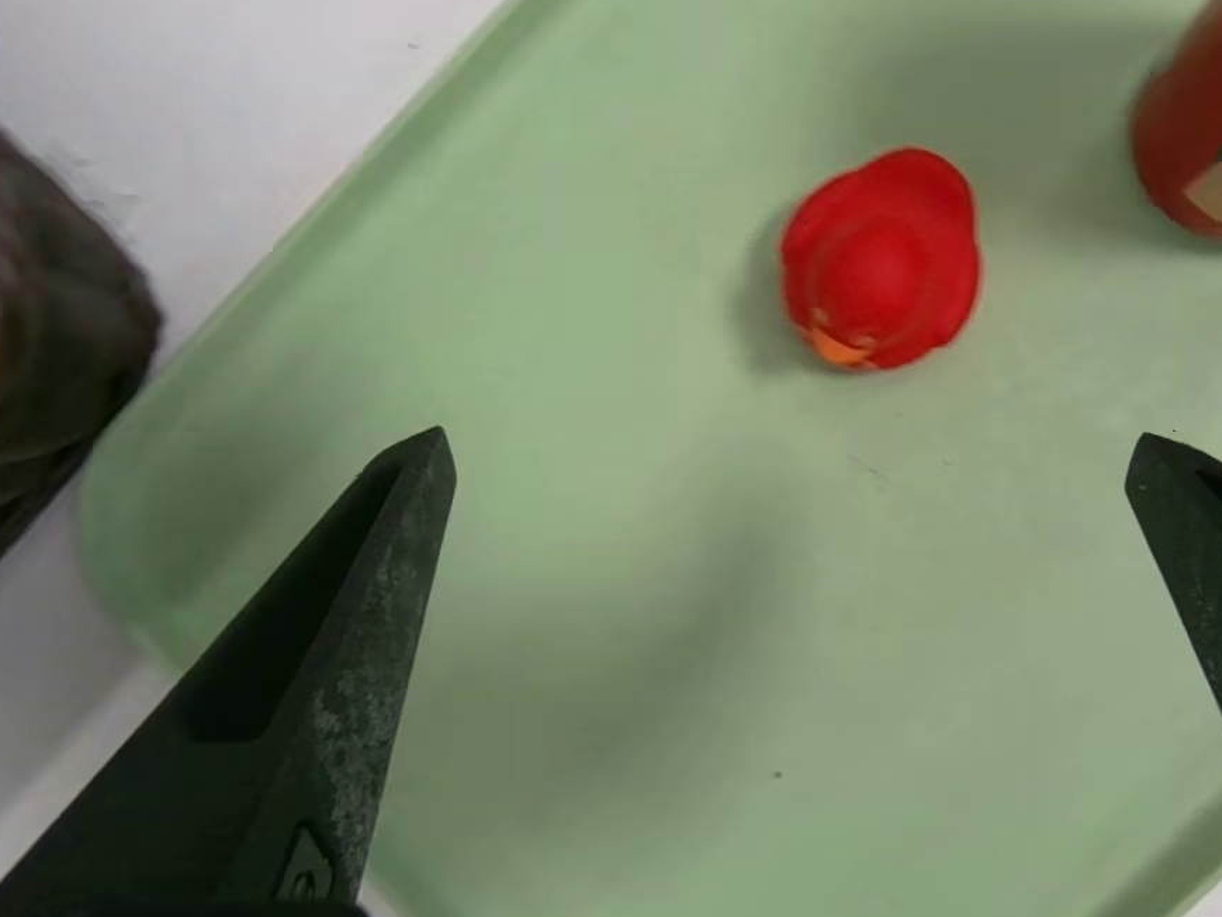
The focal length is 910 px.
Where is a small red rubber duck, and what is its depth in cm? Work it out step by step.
Pixel: (882, 232)
Edges: (870, 163), (891, 367)
Apparent size = sqrt((891 - 870)^2 + (367 - 163)^2) = 205 px
Actual size ≈ 4.6 cm
Depth = focal length * actual size / apparent size = 910 * 4.6 / 205 = 20.4 cm
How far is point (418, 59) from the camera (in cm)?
23.7
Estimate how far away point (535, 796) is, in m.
0.23
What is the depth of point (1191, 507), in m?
0.11
